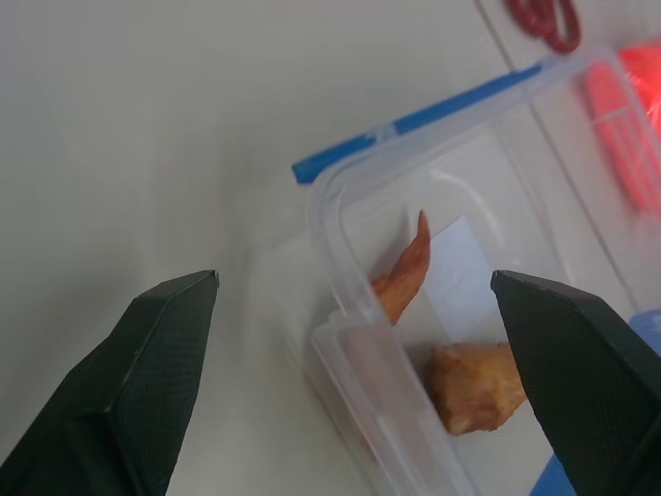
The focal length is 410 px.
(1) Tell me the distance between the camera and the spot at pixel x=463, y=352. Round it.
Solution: 15cm.
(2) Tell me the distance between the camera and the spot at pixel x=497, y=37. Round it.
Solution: 23cm.
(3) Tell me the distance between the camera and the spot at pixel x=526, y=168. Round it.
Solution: 22cm.
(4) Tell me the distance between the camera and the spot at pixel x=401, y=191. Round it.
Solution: 17cm.
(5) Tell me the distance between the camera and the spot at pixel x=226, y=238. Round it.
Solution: 13cm.
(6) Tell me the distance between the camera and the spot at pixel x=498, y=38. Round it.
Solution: 23cm.
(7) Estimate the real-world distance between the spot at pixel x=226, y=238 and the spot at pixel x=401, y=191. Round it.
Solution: 8cm.
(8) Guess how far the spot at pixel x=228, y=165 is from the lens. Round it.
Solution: 13cm.
